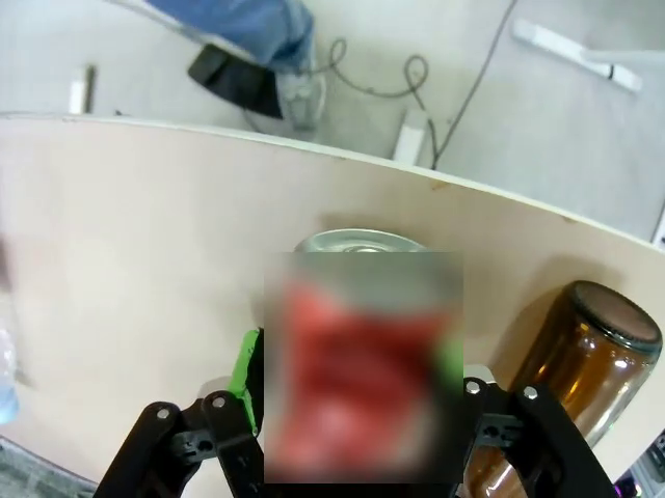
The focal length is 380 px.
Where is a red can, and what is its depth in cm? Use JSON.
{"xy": [358, 242], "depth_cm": 13.3}
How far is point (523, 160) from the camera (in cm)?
78.8
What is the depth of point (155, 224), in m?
0.14
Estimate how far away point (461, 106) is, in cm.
76.2
